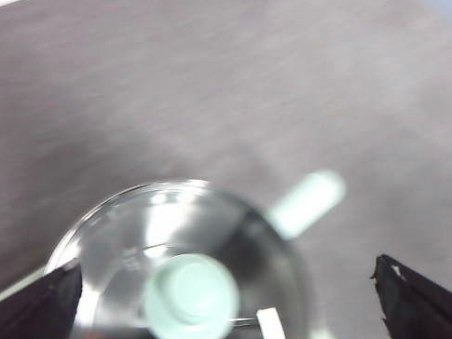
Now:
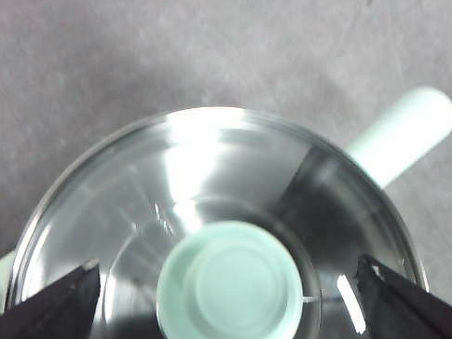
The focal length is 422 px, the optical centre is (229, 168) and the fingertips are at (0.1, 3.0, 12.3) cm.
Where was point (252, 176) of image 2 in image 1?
[204, 230]
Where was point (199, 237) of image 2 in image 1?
[172, 262]
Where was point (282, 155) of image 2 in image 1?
[226, 217]
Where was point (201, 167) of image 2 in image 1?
[171, 221]
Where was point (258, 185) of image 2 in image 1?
[207, 237]
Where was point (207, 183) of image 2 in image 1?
[174, 233]
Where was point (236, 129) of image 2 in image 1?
[195, 196]
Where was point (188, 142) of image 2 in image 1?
[163, 203]
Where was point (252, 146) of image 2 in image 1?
[205, 209]
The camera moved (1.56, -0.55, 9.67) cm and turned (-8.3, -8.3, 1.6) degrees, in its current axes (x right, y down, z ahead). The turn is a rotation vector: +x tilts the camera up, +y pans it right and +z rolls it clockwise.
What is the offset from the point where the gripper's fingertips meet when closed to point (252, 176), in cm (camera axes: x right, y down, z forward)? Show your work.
In image 1: (204, 230)
Lens distortion: small, but there's too little parallax to triangulate reliably
Depth ~ 19.8 cm
Right of the camera = (x - centre x) * depth / focal length = (252 - 229) * 19.8 / 422 = 1.1 cm
Down from the camera = (y - centre y) * depth / focal length = (176 - 168) * 19.8 / 422 = 0.4 cm
Offset = (right, down, depth) - fingertips = (1.1, 0.4, 19.8) - (0.1, 3.0, 12.3) = (1.0, -2.6, 7.5) cm
Between the fingers? no
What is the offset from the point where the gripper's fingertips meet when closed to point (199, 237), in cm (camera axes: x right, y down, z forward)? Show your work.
In image 1: (172, 262)
Lens distortion: small
Corrected for the turn = (172, 262) rotated by (8.3, 8.3, -1.6) degrees = (236, 199)
Shift in y = 199 - 237 = -38 px
Pixels from centre = 199 - 168 = 31 px
Depth = (focal length * move down - pixels from centre * move ahead) / shift = (422 * (-0.55) - 31 * 9.67) / (-38) = (-232.1 - 299.77) / (-38) = -531.87 / (-38) = 14.0 cm
Right of the camera = (x - centre x) * depth / focal length = (199 - 229) * 14.0 / 422 = -1.0 cm
Down from the camera = (y - centre y) * depth / focal length = (237 - 168) * 14.0 / 422 = 2.3 cm
Offset = (right, down, depth) - fingertips = (-1.0, 2.3, 14.0) - (0.1, 3.0, 12.3) = (-1.1, -0.7, 1.7) cm
Between the fingers? no
